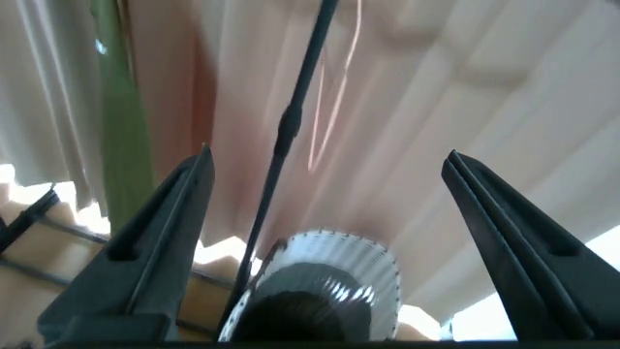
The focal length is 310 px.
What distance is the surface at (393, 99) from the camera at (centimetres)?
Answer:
Somewhere near 68.0 centimetres.
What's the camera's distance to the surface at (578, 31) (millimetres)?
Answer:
545 millimetres from the camera.
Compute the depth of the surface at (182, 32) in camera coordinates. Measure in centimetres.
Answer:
Roughly 61.7 centimetres.
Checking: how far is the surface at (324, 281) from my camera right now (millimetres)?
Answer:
Roughly 922 millimetres.
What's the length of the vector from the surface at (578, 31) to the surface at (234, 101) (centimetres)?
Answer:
I get 66.6 centimetres.
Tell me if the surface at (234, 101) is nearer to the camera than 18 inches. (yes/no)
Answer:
No.
